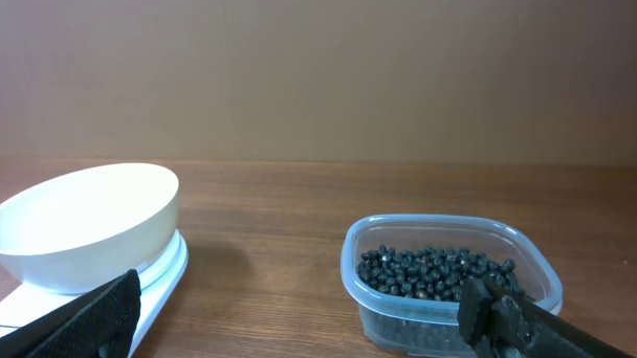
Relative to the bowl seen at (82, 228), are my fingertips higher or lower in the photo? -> Lower.
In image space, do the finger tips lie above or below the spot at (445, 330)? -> Above.
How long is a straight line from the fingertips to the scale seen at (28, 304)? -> 35.1 cm.
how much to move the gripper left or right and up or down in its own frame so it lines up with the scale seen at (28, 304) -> 26.0 cm to the left, 17.4 cm down.
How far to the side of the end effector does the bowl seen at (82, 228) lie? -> 25.4 cm to the left.
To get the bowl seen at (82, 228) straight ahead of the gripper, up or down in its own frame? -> Down.
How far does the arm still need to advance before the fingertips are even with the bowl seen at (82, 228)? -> 24.4 cm.
